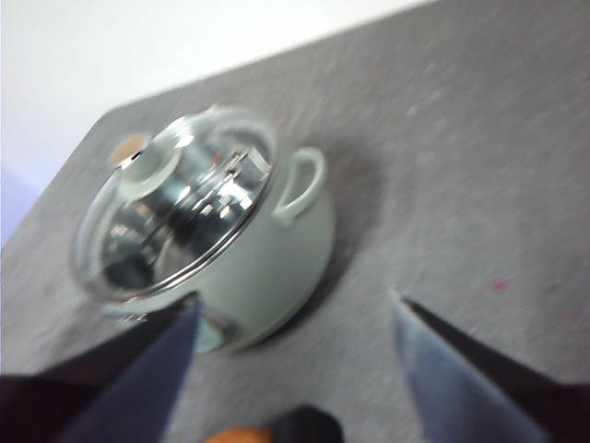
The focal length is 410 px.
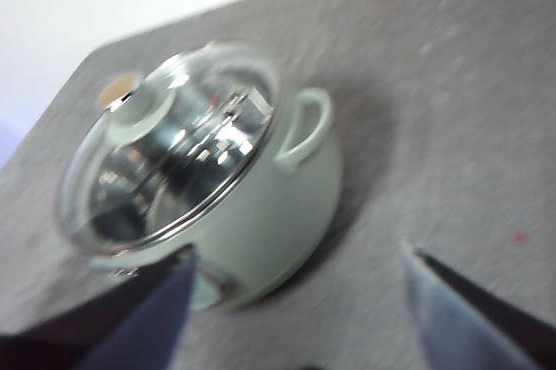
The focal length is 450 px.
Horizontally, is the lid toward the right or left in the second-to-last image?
Left
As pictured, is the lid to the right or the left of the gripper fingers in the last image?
Left
